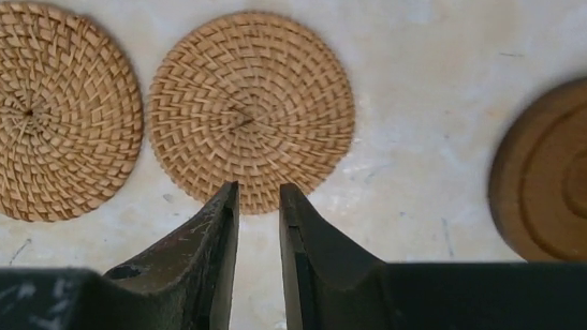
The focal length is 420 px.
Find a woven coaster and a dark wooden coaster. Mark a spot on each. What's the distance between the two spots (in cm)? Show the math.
Woven coaster: at (34, 116), depth: about 19.9 cm
Dark wooden coaster: at (552, 171), depth: about 21.0 cm
Difference in the image plane: about 25.6 cm
Depth difference = 21.0 - 19.9 = 1.1 cm
Total distance = sqrt(difference in the image plane^2 + depth difference^2) = sqrt(25.6^2 + 1.1^2) = 25.6 cm
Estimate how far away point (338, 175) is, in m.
0.21
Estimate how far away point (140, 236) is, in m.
0.22
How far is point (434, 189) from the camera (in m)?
0.22
